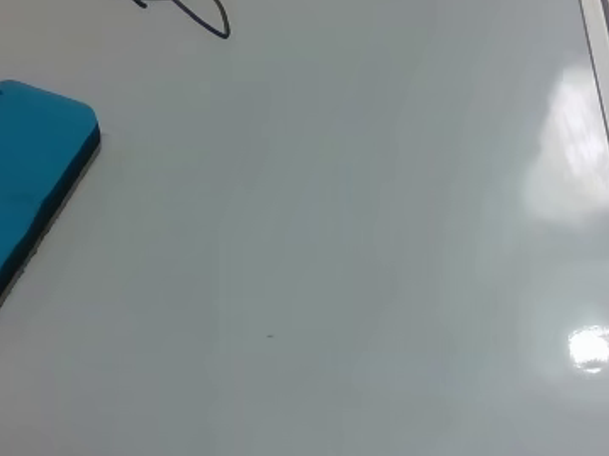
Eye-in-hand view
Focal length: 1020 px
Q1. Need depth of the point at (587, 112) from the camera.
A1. Around 0.465 m.

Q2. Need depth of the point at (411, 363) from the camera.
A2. Around 0.390 m.

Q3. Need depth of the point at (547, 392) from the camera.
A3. Around 0.385 m.

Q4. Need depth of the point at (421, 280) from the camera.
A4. Around 0.411 m.

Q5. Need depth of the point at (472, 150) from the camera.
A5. Around 0.450 m.

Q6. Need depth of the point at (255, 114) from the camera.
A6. Around 0.451 m.

